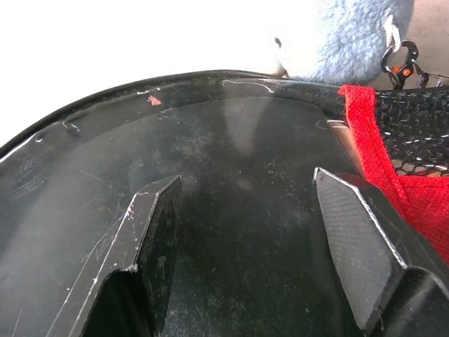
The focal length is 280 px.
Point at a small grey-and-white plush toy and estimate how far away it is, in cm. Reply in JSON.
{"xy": [331, 41], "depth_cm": 13.0}
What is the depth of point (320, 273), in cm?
9.2
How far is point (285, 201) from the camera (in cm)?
10.8
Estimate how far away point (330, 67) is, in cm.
13.2
